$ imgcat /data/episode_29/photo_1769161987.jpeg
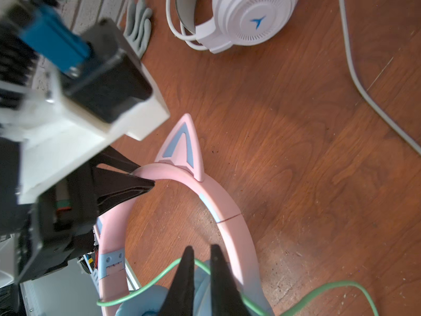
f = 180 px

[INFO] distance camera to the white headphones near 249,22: 8.2 in
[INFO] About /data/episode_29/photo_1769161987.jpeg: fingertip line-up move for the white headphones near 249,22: right 2.3 in and up 4.9 in
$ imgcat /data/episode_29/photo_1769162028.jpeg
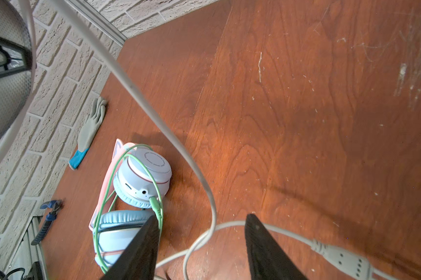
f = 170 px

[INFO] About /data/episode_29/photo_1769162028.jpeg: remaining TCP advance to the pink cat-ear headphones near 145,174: 4.3 in
